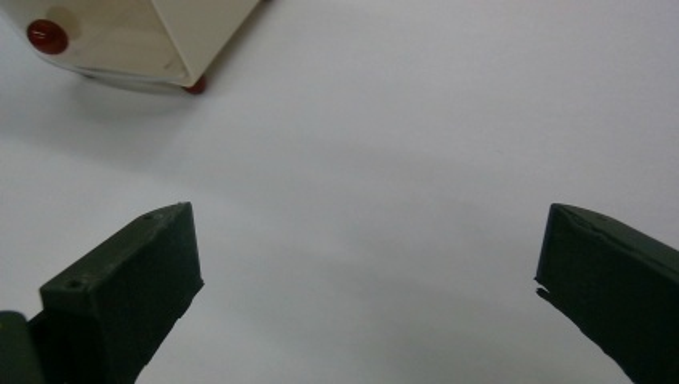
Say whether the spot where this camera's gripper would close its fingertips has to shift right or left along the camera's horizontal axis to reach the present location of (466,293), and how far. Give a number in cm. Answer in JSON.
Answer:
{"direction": "right", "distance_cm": 4.5}

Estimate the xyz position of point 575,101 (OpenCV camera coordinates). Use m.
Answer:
(0.135, -0.051, 0.197)

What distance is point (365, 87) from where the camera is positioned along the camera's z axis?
221 mm

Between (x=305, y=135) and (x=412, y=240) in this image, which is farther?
(x=305, y=135)

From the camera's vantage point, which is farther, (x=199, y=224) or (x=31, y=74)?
(x=31, y=74)

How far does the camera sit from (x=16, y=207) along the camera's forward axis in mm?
196

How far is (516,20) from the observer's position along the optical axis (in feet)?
0.799

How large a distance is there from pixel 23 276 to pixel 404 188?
0.195 m

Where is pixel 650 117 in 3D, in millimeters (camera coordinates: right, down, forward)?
(167, -40, 185)

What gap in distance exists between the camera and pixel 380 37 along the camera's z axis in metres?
0.248

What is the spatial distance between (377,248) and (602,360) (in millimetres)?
93

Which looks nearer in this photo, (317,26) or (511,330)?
(511,330)

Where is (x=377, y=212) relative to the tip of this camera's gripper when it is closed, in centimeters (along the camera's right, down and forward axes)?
(1.0, 0.3, 5.9)

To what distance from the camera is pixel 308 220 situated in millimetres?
173

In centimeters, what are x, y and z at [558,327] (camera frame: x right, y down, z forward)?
(8.5, 5.3, 13.4)

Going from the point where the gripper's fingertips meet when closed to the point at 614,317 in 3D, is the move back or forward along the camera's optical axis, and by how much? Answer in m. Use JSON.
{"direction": "back", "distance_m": 0.044}

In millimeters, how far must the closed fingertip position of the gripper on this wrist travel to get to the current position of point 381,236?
54

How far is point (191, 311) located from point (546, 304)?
150 millimetres

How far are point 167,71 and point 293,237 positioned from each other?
0.142m

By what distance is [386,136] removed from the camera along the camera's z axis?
19.7 cm

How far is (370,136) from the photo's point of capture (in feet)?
0.649

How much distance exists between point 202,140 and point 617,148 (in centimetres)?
22.8

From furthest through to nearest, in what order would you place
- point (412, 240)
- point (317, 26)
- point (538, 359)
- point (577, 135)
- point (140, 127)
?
1. point (317, 26)
2. point (140, 127)
3. point (577, 135)
4. point (412, 240)
5. point (538, 359)

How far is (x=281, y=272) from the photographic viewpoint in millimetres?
159

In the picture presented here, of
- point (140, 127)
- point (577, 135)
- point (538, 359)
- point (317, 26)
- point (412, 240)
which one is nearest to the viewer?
point (538, 359)

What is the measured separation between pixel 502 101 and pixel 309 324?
0.163 m

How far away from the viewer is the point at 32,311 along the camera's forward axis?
0.161 meters
